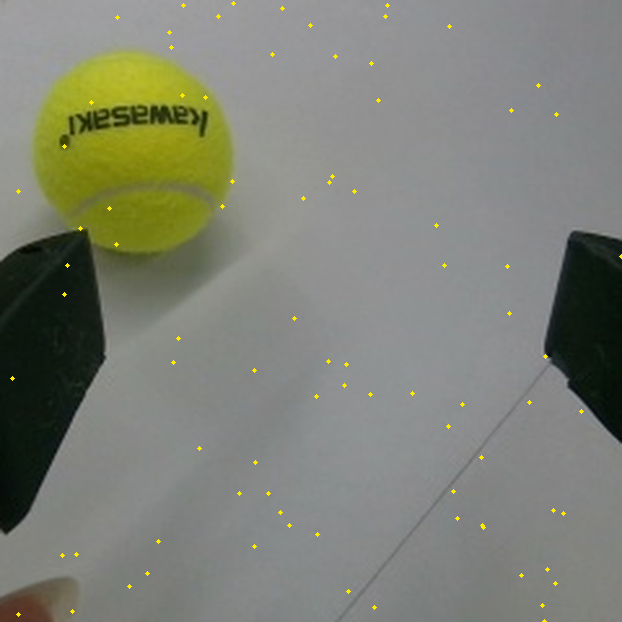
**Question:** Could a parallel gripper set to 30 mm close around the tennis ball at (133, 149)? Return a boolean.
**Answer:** false

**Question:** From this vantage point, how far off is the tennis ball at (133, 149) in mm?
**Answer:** approx. 165 mm

